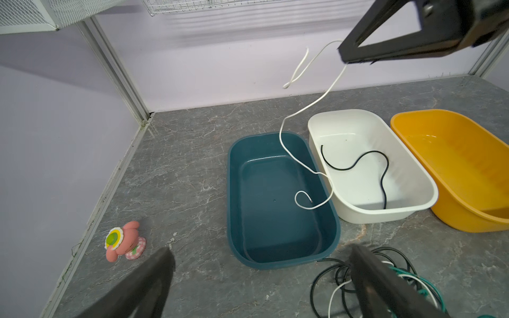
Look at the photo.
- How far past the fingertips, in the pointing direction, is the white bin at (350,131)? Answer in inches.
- 14.5 inches more.
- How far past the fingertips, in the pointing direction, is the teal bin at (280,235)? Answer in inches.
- 6.3 inches more.
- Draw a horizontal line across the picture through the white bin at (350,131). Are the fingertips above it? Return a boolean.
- False.
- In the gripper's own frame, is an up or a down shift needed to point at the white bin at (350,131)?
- You'd move down.
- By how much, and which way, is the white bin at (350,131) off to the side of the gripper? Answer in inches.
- Roughly 9.5 inches to the right.
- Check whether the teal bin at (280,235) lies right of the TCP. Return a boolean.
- True
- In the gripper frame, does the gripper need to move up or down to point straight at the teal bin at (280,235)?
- Move down.
